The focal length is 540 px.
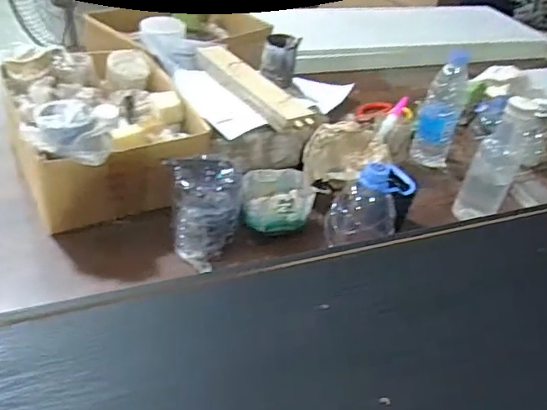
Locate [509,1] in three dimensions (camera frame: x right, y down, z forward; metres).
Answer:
(0.817, -0.707, 1.901)

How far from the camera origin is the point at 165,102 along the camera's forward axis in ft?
2.615

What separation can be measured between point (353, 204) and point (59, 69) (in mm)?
485

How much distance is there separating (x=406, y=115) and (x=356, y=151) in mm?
243

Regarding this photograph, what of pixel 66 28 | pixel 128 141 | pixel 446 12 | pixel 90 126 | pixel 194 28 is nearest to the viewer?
pixel 90 126

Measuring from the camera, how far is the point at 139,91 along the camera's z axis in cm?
84.4

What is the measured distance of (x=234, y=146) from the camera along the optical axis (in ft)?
2.665

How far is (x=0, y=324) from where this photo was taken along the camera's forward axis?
0.399 m

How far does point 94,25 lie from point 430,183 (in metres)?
0.655

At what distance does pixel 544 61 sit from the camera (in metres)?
1.381

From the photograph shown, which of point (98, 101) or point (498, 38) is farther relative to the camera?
point (498, 38)

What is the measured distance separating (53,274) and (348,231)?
0.388 metres

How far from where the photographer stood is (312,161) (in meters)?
0.836

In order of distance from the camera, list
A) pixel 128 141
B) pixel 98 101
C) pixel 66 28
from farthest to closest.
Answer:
1. pixel 66 28
2. pixel 98 101
3. pixel 128 141

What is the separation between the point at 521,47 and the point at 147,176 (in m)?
1.091

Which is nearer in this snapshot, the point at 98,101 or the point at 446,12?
the point at 98,101

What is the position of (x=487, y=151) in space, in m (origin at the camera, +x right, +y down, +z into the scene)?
(0.311, -0.078, 0.797)

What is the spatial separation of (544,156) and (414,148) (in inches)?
9.18

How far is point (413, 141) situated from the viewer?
3.173ft

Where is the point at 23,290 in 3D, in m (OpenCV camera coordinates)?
(-0.307, 0.105, 0.642)

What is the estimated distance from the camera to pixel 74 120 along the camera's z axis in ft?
2.099

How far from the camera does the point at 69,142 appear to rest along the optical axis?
0.630 m
